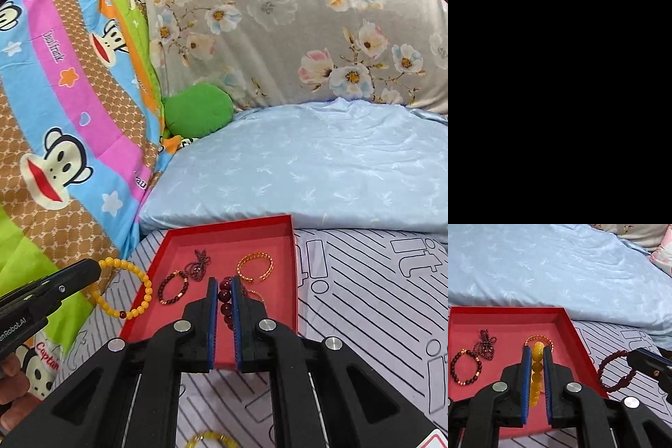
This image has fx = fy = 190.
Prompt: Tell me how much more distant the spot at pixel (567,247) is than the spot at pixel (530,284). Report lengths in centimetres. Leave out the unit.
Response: 25.6

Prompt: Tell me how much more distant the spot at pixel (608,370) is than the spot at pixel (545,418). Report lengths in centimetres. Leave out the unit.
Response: 10.8

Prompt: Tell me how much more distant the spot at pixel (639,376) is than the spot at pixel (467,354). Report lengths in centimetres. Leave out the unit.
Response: 9.5

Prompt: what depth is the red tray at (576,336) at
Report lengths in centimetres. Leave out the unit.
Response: 36.4

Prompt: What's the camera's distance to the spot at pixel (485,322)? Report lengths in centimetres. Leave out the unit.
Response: 35.9

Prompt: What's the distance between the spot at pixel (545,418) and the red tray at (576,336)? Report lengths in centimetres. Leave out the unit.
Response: 16.6

